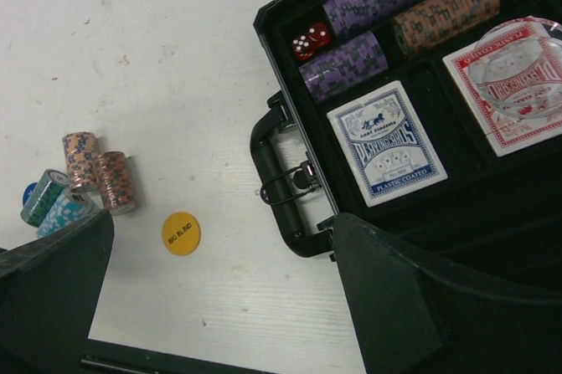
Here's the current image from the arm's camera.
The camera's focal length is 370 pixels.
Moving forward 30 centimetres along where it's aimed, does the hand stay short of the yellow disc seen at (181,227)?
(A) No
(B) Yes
A
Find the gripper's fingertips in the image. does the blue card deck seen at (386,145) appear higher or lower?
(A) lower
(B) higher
B
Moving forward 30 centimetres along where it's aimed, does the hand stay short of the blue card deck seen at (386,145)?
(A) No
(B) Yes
A
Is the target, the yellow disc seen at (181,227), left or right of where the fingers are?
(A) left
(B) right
A
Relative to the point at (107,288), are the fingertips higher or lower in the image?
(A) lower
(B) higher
B
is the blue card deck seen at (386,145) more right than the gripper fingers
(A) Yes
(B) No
A
